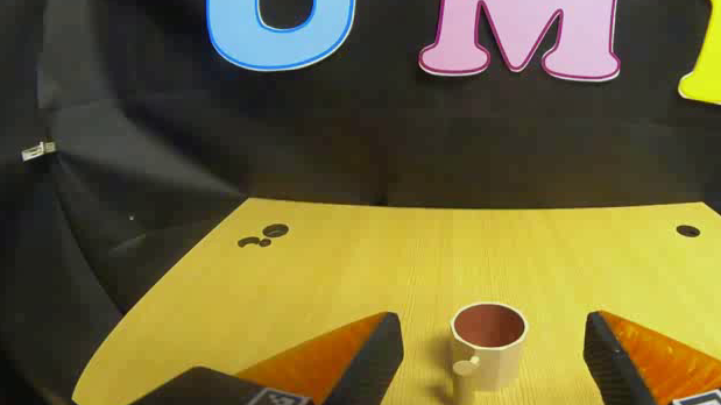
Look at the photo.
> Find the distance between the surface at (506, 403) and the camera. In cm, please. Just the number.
33.2
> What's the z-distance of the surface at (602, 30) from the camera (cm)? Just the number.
45.7
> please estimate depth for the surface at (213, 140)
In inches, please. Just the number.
29.8
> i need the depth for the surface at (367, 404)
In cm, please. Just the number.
11.4
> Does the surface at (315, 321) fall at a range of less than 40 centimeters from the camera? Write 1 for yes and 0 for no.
0
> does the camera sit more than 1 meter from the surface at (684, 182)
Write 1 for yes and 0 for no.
0
